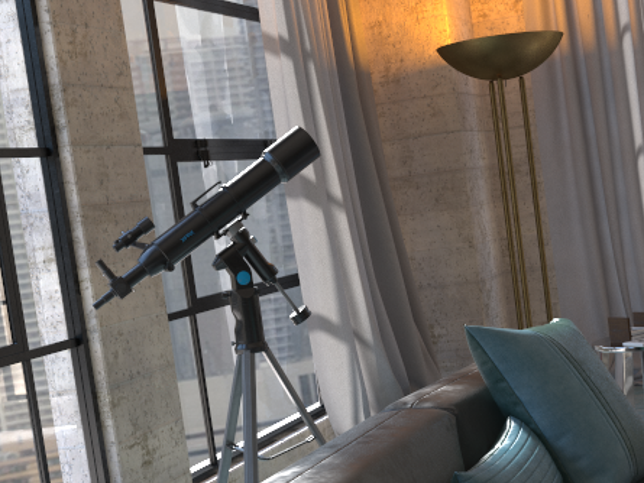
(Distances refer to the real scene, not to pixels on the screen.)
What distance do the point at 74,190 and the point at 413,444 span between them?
2119 mm

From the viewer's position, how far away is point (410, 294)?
6.41 metres

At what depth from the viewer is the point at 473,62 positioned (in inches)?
237

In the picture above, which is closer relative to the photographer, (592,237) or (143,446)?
(143,446)

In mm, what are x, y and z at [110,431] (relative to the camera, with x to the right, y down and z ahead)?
(-699, 635, 4332)

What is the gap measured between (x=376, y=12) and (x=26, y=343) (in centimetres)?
340

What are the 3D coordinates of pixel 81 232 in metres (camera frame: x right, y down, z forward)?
(-0.78, -0.03, 4.31)

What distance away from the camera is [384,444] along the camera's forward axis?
2.46m

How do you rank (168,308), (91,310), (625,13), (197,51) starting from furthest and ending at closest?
(625,13), (197,51), (168,308), (91,310)

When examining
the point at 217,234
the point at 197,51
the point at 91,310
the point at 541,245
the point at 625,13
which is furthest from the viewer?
the point at 625,13

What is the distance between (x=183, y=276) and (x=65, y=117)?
952mm

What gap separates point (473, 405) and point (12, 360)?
5.40ft

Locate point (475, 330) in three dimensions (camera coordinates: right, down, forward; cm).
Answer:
(36, 21, 295)

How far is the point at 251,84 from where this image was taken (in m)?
5.82

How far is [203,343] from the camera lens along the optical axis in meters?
5.12

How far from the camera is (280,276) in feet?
19.2

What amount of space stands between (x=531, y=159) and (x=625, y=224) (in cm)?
89

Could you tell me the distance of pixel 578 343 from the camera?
10.3 ft

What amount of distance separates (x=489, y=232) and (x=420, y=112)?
0.79 metres

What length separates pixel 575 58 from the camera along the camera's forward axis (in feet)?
22.5

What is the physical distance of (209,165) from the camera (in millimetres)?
5347

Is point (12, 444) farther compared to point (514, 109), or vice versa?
point (514, 109)

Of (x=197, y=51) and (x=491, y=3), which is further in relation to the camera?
(x=491, y=3)
